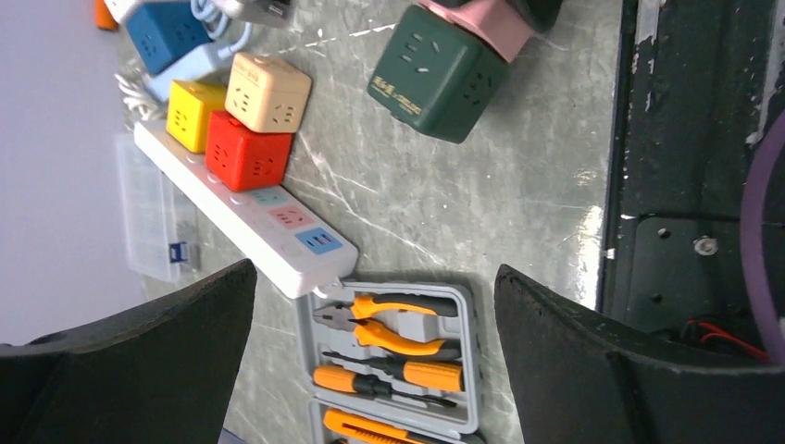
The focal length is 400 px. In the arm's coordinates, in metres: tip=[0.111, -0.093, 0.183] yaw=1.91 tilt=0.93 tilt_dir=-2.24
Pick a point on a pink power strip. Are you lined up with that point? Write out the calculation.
Pink power strip: pixel (486, 18)
Where the gripper would land if lowered straight down: (523, 222)
Error right in the image: about 0.003 m
Error up in the image: about 0.114 m
Image right, in the arm's axes = (cos(yaw), sin(yaw)) = (cos(1.91), sin(1.91)) = (-0.333, 0.943)
Image up, in the arm's axes = (-sin(yaw), cos(yaw)) = (-0.943, -0.333)
Move = error right * image right + error up * image up = 0.003 * (-0.333, 0.943) + 0.114 * (-0.943, -0.333) = (-0.109, -0.035) m
New position = tip + move = (0.111, -0.093) + (-0.109, -0.035) = (0.002, -0.128) m
Length of the move = sqrt((-0.109)^2 + (-0.035)^2) = 0.114 m
Lined up (within 0.02 m)? 0.114 >= 0.02, so no
